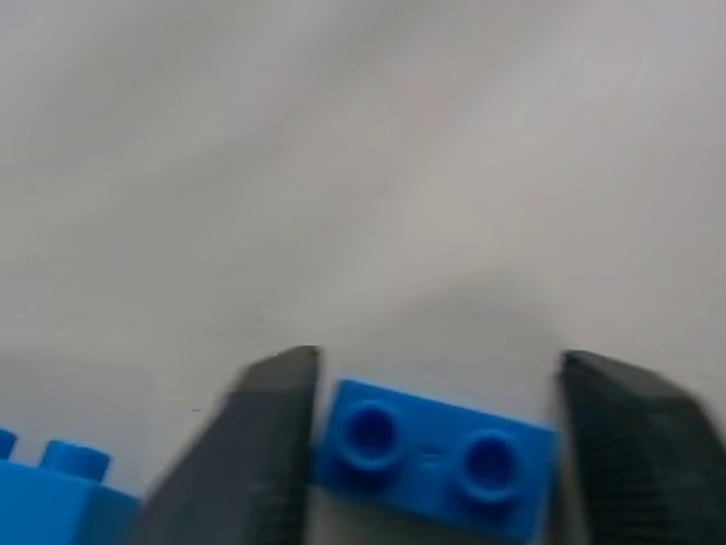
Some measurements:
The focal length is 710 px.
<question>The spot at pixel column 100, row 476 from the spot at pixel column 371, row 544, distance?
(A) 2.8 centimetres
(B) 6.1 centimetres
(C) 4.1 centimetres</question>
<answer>C</answer>
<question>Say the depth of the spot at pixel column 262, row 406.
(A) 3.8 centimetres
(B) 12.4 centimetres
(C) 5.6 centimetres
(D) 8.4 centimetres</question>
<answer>D</answer>
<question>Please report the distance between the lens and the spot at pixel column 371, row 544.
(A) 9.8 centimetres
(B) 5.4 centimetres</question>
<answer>A</answer>
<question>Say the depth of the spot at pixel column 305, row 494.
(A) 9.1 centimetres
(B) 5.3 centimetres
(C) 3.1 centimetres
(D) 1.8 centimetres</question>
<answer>A</answer>
